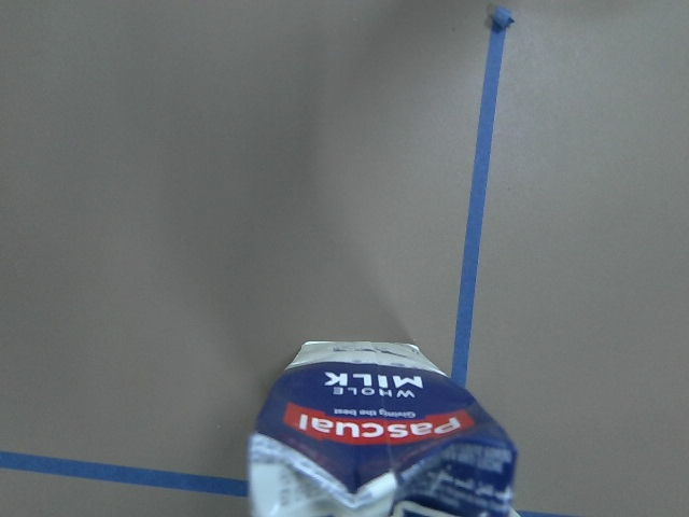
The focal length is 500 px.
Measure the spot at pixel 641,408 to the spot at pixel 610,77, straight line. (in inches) Roughly 8.8 in.
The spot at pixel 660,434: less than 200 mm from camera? No.
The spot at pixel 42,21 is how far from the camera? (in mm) Roughly 319 mm.
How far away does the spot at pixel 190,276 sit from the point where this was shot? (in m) Roughly 0.317 m.
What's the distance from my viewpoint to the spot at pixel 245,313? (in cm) Roughly 31.8 cm.
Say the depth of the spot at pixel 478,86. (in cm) Roughly 33.3 cm.
